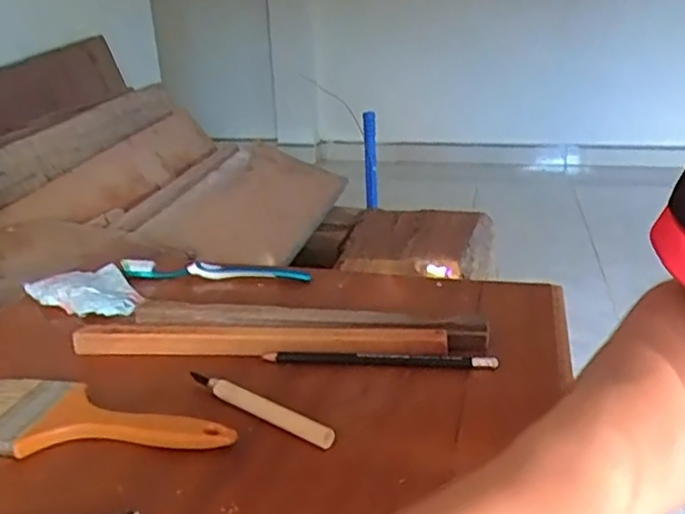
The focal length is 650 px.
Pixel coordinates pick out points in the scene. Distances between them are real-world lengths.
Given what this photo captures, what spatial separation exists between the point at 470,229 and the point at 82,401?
111.7cm

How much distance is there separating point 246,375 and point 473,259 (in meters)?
0.87

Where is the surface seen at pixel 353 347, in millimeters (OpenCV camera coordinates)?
(8, 69, 495)

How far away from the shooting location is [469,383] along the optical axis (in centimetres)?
46.0

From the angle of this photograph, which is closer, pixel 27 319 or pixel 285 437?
pixel 285 437

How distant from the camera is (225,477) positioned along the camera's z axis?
0.39 meters

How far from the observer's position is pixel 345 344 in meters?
0.50

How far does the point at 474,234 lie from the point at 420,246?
0.14 meters

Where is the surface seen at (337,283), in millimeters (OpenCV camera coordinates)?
(-4, 25, 630)

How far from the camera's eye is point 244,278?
64.9 centimetres

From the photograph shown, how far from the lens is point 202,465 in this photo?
1.308ft

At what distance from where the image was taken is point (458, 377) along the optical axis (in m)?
0.47

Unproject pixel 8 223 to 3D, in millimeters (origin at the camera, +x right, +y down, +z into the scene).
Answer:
(-616, -63, 1244)

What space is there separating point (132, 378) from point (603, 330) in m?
2.04

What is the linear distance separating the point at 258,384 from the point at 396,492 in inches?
6.22

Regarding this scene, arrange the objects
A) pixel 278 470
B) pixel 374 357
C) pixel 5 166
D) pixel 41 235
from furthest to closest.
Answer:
pixel 5 166 > pixel 41 235 > pixel 374 357 > pixel 278 470

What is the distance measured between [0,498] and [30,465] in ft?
0.10

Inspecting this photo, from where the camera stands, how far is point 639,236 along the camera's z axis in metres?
2.53

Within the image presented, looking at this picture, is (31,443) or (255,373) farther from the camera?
(255,373)

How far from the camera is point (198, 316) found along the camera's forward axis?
53.5cm

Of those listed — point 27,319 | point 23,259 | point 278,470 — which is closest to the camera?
point 278,470

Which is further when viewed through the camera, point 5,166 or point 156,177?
point 156,177

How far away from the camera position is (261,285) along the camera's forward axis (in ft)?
2.09
